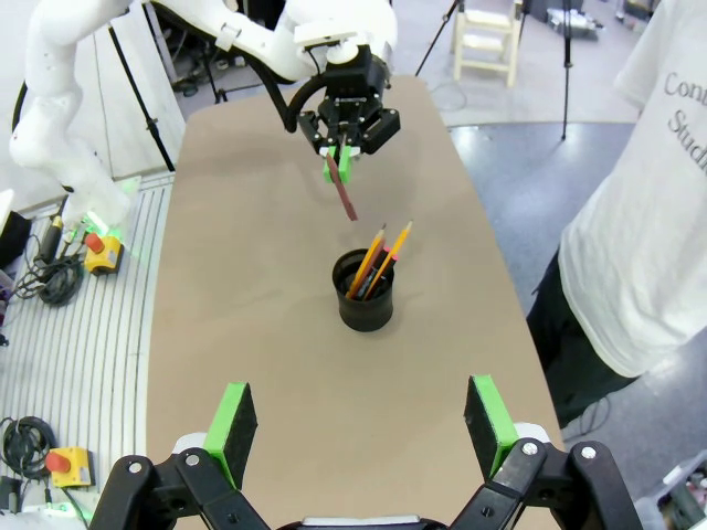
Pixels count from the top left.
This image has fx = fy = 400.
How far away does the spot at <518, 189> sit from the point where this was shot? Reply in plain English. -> The spot at <518, 189> appears at a camera distance of 1.966 m.
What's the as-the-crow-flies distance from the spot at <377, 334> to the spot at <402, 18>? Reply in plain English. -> The spot at <377, 334> and the spot at <402, 18> sit about 3.549 m from each other.
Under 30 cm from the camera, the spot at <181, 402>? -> No.
